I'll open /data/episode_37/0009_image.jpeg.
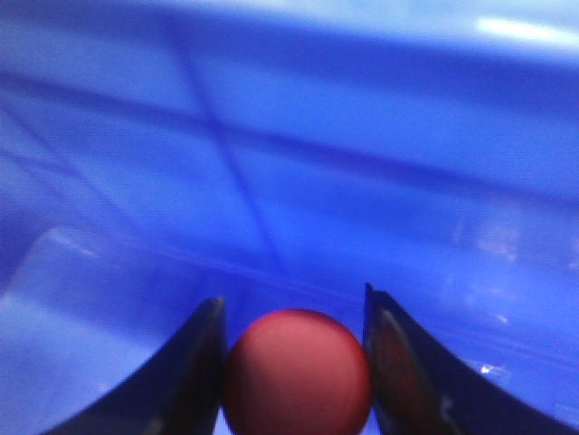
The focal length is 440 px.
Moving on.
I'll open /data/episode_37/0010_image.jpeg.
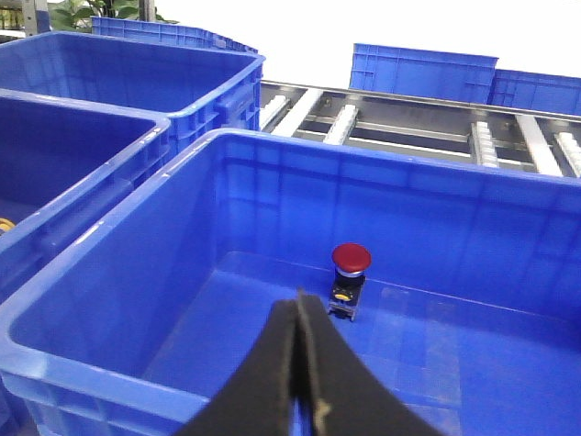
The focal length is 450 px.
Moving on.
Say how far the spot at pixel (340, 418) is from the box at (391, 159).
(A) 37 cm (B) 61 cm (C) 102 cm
A

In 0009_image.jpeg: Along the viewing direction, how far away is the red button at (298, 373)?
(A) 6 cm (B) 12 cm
B

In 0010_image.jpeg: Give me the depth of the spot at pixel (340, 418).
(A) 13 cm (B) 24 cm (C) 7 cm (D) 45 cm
C

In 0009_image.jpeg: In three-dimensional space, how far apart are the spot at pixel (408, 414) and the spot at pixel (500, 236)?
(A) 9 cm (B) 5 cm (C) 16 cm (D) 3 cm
B

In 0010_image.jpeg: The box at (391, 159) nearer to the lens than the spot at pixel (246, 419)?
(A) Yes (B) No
B

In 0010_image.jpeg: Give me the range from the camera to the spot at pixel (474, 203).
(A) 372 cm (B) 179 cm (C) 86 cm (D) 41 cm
D

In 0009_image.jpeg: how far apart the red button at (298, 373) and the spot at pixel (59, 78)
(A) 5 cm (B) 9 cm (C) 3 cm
B

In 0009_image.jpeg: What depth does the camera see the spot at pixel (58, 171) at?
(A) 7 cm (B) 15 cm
B

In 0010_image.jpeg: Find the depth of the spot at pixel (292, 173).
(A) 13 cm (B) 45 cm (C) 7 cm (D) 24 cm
B

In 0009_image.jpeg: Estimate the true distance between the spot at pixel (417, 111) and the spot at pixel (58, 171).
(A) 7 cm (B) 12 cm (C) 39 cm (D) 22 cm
B

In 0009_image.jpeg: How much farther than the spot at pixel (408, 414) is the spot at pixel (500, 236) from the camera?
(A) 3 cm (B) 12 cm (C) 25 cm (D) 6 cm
A

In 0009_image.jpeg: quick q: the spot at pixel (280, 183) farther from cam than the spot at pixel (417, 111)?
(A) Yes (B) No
A

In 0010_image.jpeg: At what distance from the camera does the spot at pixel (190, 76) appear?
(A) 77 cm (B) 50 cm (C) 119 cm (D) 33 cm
A

